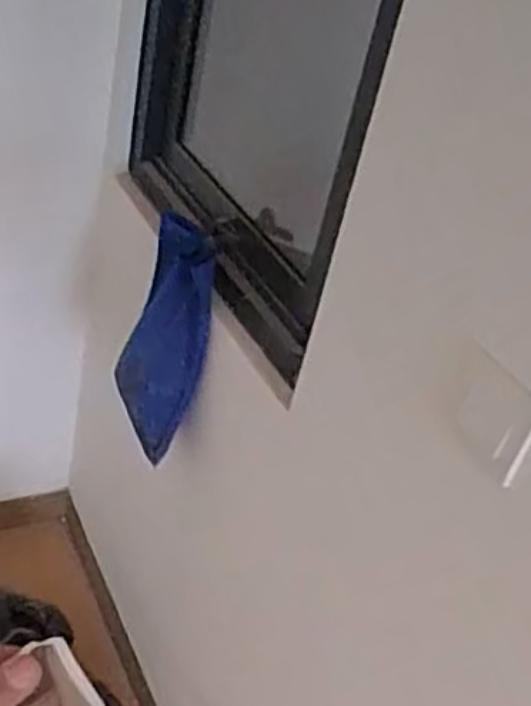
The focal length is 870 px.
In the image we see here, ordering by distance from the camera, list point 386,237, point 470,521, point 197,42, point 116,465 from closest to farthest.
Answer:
point 386,237 → point 470,521 → point 197,42 → point 116,465

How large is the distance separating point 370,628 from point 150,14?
95.8 cm

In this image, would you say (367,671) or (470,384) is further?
(367,671)

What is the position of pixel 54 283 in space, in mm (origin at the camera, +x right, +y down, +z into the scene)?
(-415, -139, 1682)

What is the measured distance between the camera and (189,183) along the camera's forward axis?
60.96 inches

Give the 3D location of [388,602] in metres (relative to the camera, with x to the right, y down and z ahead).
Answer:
(0.149, 0.305, 1.095)

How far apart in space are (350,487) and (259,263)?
31.2 cm

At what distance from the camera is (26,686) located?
1.345 ft

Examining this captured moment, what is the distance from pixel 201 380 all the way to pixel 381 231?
0.386 meters

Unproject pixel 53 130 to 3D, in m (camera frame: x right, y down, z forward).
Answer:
(-0.349, -0.368, 1.400)

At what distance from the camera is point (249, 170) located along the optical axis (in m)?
1.572

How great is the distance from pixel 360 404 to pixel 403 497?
4.91 inches

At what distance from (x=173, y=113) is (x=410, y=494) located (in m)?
0.760

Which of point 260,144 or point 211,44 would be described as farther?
point 260,144

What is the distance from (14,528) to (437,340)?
127.1 cm

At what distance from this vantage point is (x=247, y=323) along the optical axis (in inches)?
44.71

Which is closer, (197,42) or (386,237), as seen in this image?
(386,237)

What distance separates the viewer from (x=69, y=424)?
1856 millimetres

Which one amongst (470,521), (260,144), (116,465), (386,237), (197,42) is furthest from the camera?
(116,465)

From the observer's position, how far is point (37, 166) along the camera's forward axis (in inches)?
57.55

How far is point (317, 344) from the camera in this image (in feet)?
3.381

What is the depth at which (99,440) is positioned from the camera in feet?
6.179

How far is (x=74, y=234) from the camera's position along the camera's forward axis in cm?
160.4
